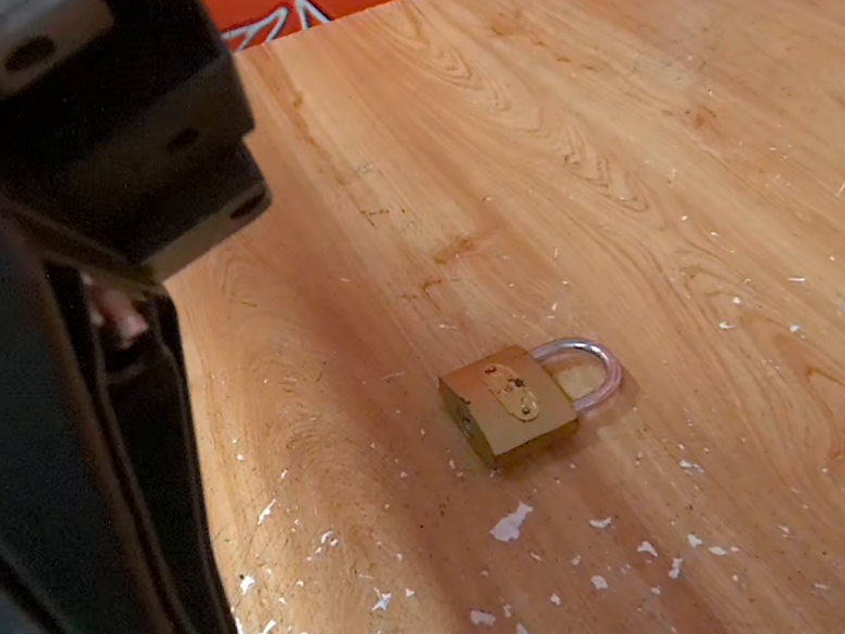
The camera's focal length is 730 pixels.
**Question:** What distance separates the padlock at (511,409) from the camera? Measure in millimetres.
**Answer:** I'd estimate 301 mm.

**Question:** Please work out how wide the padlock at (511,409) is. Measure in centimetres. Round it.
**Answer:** Maybe 5 cm.

